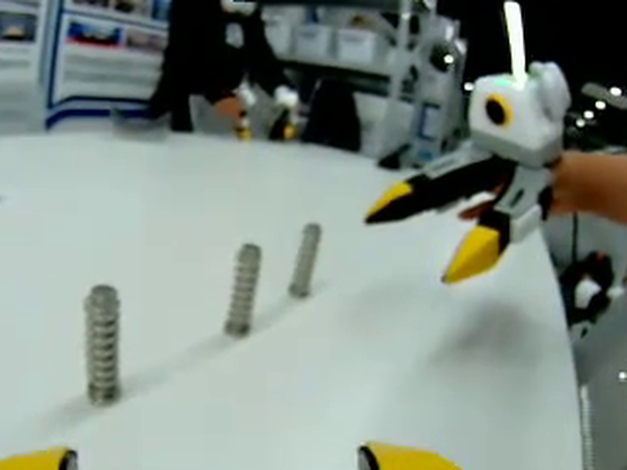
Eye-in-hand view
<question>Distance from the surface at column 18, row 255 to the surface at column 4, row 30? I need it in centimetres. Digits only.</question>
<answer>203.1</answer>
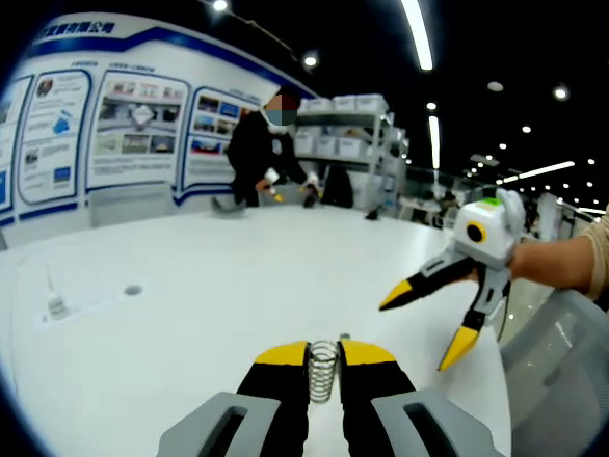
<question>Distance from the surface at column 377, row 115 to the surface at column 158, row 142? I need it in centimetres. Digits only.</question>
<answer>218.7</answer>
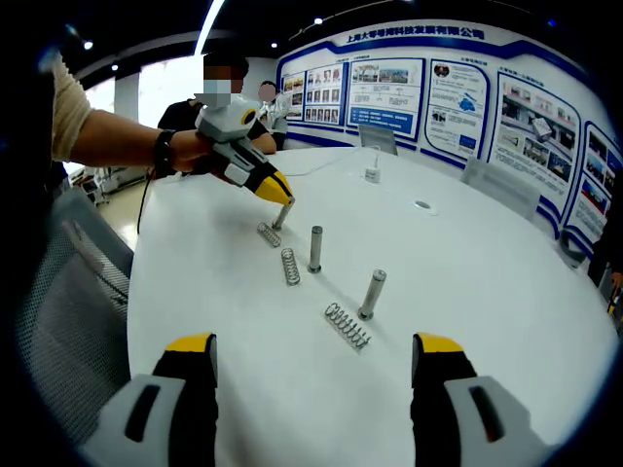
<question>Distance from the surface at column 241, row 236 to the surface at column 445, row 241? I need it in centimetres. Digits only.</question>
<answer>34.8</answer>
